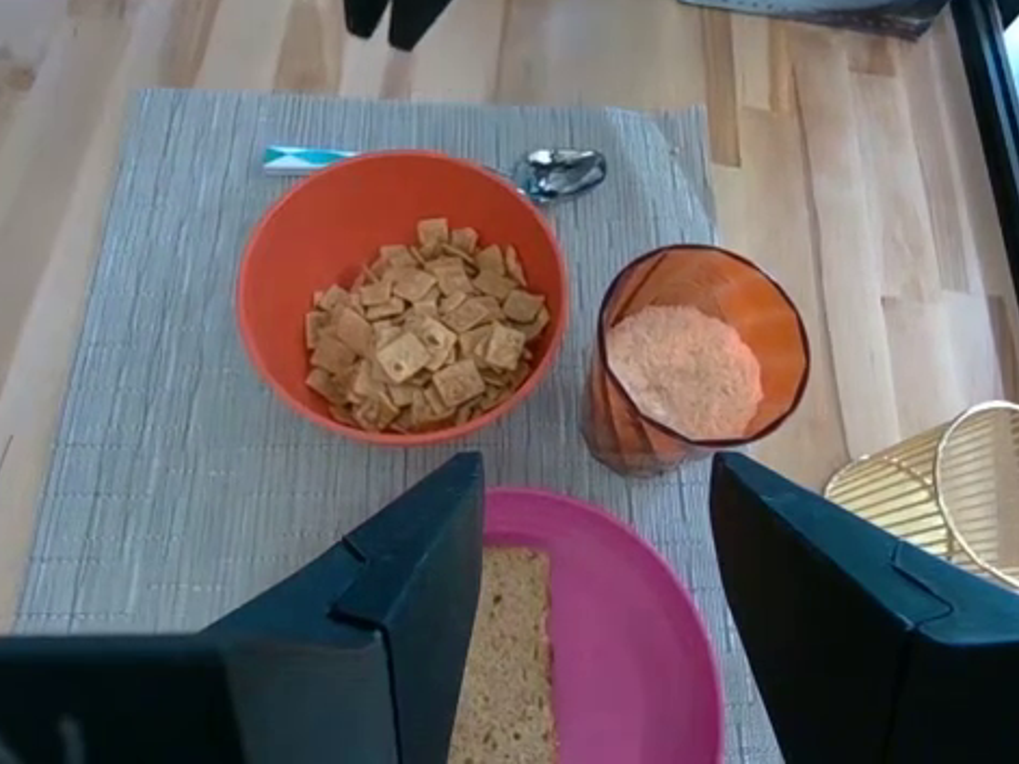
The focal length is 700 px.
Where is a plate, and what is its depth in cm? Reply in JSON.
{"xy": [634, 676], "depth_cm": 33.6}
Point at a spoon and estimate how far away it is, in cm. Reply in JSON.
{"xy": [554, 176], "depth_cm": 44.0}
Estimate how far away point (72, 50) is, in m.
0.430
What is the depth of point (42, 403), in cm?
35.1
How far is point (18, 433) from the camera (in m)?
0.345
